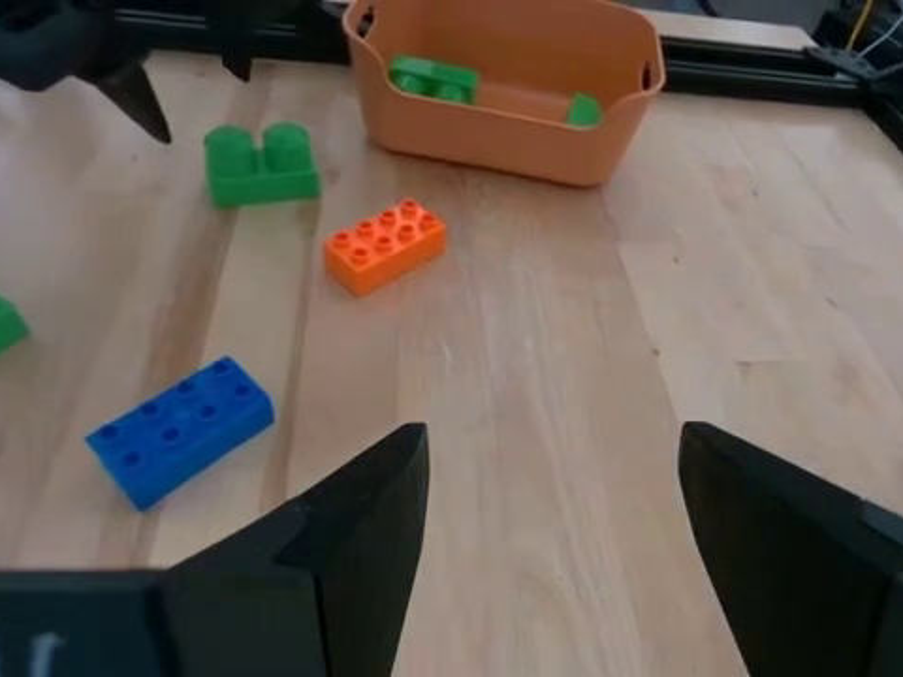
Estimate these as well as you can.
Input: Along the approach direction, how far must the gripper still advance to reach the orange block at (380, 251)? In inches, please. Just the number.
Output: 9.0
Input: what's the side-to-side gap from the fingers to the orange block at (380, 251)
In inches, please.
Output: left by 2.9
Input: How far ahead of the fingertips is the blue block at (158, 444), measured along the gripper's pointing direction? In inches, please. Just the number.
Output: 4.5
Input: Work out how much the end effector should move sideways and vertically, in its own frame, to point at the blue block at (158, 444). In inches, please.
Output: left by 5.6 / down by 2.6
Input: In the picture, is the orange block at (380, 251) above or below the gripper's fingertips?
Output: above
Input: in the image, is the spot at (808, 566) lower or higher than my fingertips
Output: lower
